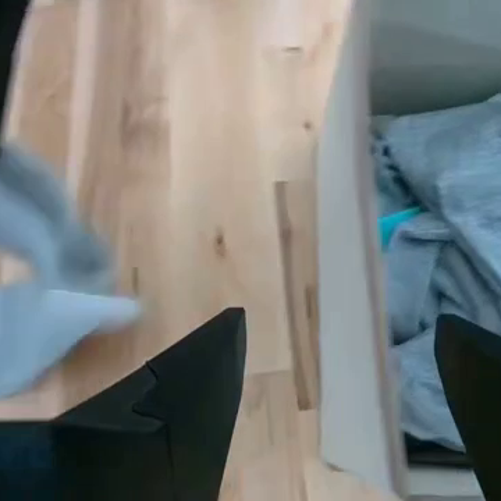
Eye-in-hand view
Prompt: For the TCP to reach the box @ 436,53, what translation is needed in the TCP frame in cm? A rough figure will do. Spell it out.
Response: nine centimetres right; eight centimetres up; twenty-six centimetres forward

